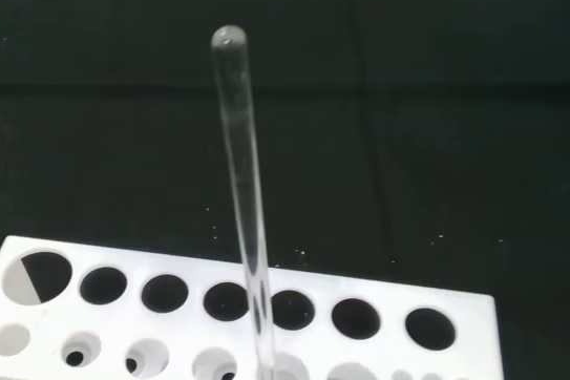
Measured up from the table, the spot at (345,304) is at 8 cm.
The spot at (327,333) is 9 cm above the table.
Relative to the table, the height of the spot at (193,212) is 0 cm.
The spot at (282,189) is 0 cm above the table.
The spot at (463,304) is 9 cm above the table.
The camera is 33 cm above the table.
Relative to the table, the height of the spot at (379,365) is 9 cm.
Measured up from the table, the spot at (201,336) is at 9 cm.
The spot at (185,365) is 9 cm above the table.
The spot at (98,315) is 9 cm above the table.
